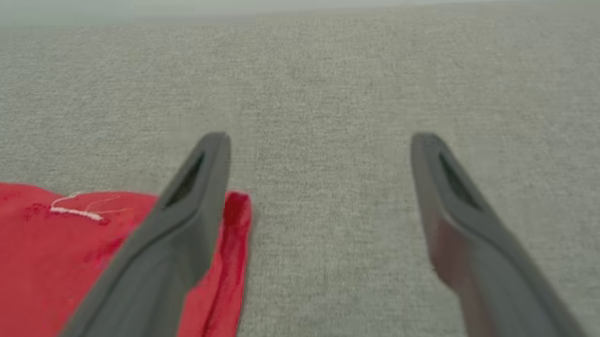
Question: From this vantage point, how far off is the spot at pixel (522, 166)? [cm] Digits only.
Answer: 22.2

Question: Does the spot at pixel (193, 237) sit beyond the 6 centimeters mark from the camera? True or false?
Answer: True.

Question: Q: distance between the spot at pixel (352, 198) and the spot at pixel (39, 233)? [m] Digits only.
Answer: 0.146

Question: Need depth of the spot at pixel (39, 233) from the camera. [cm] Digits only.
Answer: 22.2

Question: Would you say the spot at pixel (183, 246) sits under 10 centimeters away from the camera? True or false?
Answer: True.

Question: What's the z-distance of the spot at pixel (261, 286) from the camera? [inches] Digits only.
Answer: 7.7

